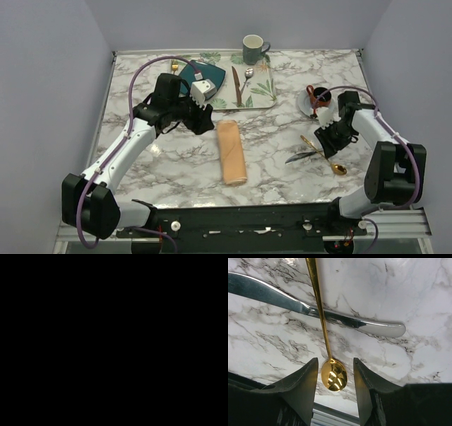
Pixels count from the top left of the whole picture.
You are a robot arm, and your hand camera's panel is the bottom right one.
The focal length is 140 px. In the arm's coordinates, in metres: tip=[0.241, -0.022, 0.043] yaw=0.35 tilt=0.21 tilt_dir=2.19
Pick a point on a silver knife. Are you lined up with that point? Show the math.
Silver knife: pixel (368, 324)
Where the gripper would land: (337, 342)
Gap right in the picture ≈ 0.035 m
Gap up in the picture ≈ 0.029 m
Picture right, in the arm's axes = (cos(yaw), sin(yaw)) = (cos(0.35), sin(0.35)) = (0.939, 0.343)
Picture up, in the arm's axes = (-sin(yaw), cos(yaw)) = (-0.343, 0.939)
Move = gap right · picture right + gap up · picture up = 0.035 · (0.939, 0.343) + 0.029 · (-0.343, 0.939) = (0.023, 0.039) m
Goal = tip + move = (0.241, -0.022) + (0.023, 0.039) = (0.264, 0.017) m
Length of the move = √(0.023² + 0.039²) = 0.045 m
Lined up (within 0.02 m)? 0.045 ≥ 0.02, so no
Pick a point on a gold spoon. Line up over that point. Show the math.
Gold spoon: pixel (333, 375)
Where the gripper would land: (337, 342)
Gap right in the picture ≈ -0.005 m
Gap up in the picture ≈ -0.046 m
Picture right, in the arm's axes = (cos(yaw), sin(yaw)) = (cos(0.35), sin(0.35)) = (0.939, 0.343)
Picture up, in the arm's axes = (-sin(yaw), cos(yaw)) = (-0.343, 0.939)
Move = gap right · picture right + gap up · picture up = -0.005 · (0.939, 0.343) + (-0.046) · (-0.343, 0.939) = (0.011, -0.045) m
Goal = tip + move = (0.241, -0.022) + (0.011, -0.045) = (0.252, -0.067) m
Length of the move = √(0.011² + (-0.045)²) = 0.046 m
Lined up already (within 0.02 m)? 0.046 ≥ 0.02, so no
